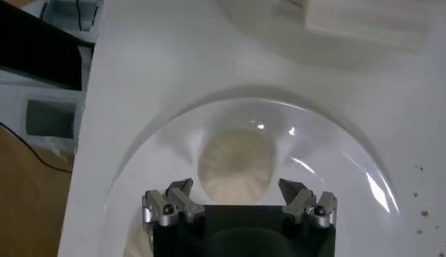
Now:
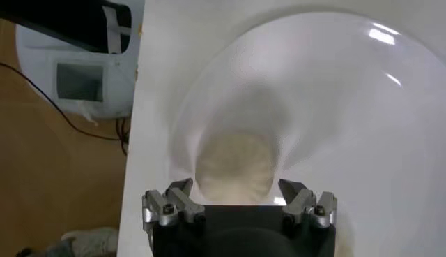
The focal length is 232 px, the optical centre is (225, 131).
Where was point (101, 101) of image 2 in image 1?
[71, 138]
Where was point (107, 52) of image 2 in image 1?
[80, 89]
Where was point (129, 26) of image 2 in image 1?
hidden
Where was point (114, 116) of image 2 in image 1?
hidden
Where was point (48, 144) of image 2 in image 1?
[15, 177]
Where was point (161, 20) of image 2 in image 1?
[104, 93]
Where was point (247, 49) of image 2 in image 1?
[181, 130]
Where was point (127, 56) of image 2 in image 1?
hidden
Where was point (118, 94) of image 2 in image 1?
hidden
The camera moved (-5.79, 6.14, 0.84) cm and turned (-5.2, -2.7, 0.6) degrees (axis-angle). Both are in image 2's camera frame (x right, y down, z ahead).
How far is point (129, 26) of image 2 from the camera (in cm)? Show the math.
Match in image 1: hidden, so can't triangulate
Depth ≈ 79.1 cm
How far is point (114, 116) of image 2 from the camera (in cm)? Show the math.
Match in image 1: hidden, so can't triangulate
Depth ≈ 88.3 cm
